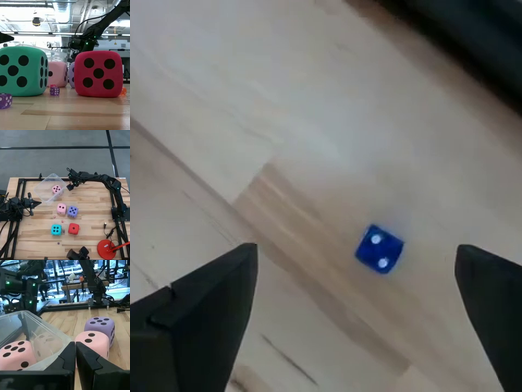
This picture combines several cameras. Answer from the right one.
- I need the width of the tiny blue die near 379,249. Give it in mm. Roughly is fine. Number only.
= 14
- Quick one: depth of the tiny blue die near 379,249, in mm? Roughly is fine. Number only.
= 121
